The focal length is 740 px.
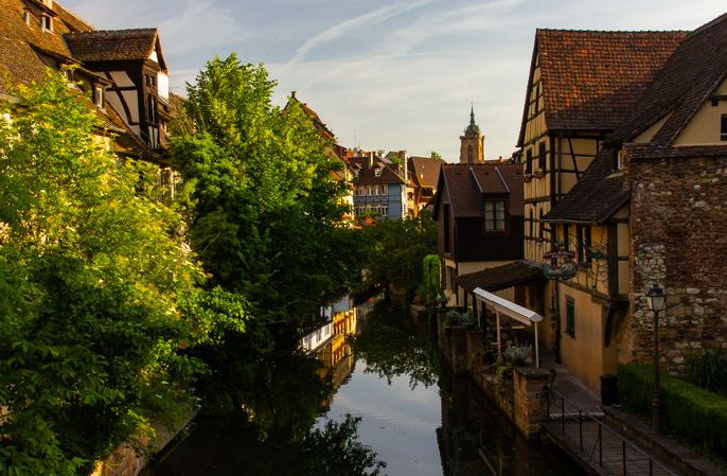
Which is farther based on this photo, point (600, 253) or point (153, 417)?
point (600, 253)

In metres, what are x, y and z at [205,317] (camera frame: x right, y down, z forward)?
(-3.15, 1.58, 14.72)

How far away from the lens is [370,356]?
2973 cm

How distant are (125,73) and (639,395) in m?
17.8

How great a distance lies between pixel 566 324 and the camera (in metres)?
22.2

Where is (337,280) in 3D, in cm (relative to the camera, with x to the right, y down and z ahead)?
(-108, 175, 3061)

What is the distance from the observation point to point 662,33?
2509cm

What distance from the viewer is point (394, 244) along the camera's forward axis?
148 ft

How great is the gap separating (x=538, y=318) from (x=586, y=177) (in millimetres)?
5362

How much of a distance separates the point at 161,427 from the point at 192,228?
6.50 m

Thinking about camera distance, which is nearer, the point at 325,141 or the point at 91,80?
the point at 91,80

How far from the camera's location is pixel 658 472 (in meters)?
12.8

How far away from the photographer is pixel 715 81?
16781 millimetres

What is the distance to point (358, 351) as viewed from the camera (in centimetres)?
3113

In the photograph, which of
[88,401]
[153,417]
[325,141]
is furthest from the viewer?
[325,141]

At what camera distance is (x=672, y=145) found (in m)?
16.8

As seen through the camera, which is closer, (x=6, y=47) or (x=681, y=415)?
(x=681, y=415)

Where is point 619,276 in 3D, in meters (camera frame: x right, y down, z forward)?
(5.95, 0.89, 17.39)

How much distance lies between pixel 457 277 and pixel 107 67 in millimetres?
16246

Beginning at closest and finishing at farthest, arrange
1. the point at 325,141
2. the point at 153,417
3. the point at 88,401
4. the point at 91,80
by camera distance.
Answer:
the point at 88,401 → the point at 153,417 → the point at 91,80 → the point at 325,141

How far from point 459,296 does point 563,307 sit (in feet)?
40.6

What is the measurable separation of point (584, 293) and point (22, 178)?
14.5 m

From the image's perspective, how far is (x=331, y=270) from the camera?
96.1 ft
